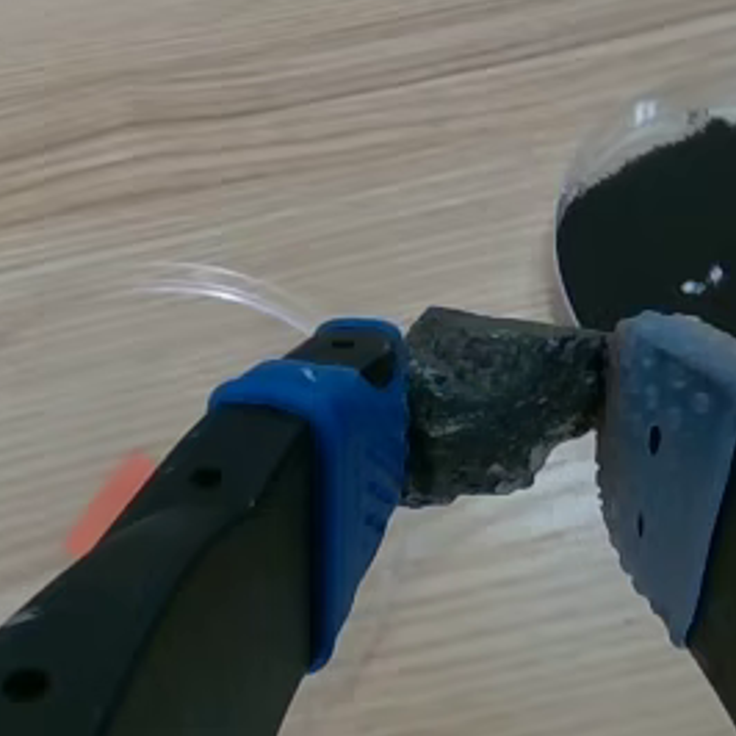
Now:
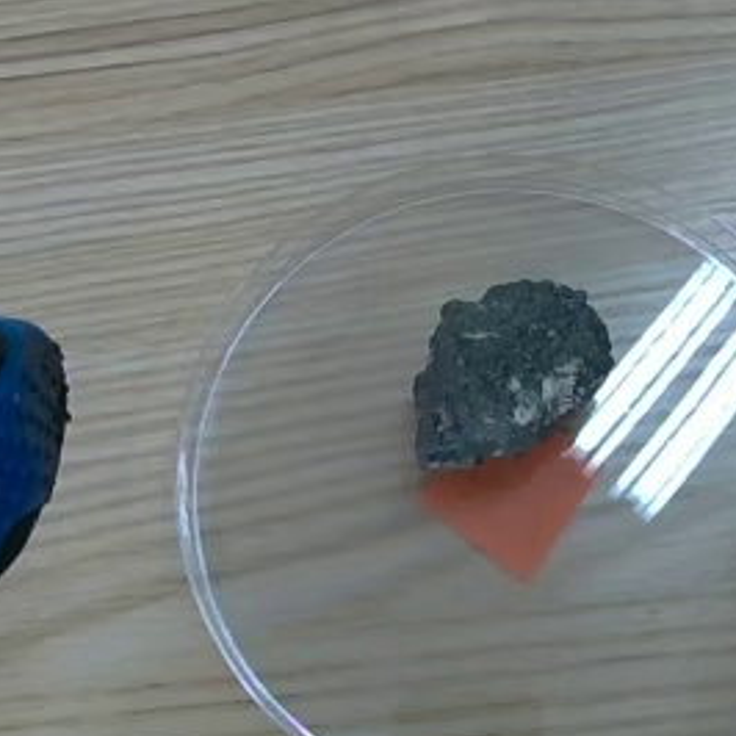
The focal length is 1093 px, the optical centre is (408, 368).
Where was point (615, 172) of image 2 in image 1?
[231, 270]
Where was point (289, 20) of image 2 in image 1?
out of view
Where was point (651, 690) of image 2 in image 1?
hidden
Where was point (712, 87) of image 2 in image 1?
[312, 195]
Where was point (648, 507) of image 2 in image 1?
hidden
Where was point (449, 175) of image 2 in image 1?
[96, 283]
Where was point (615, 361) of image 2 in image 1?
hidden
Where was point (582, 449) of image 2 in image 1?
hidden
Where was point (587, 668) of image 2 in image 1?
hidden
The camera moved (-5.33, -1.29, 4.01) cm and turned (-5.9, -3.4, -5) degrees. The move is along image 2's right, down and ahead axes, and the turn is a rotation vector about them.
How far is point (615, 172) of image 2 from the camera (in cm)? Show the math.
Match in image 1: (231, 270)
Lens distortion: small
Corrected for the turn = (231, 270) rotated by (5.9, 3.4, 5) degrees = (309, 144)
Shift in x = 309 - 615 = -306 px
Pixels from centre = 309 - 408 = -99 px
Depth = (focal length · move right - pixels from centre · move ahead) / shift = (1093 · (-5.33) - (-99) · 4.01) / (-306) = (-5825.69 - (-396.99)) / (-306) = -5428.7 / (-306) = 17.7 cm
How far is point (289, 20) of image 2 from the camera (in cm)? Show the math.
Match in image 1: out of view, so can't triangulate
Depth by eye ≈ 19.0 cm
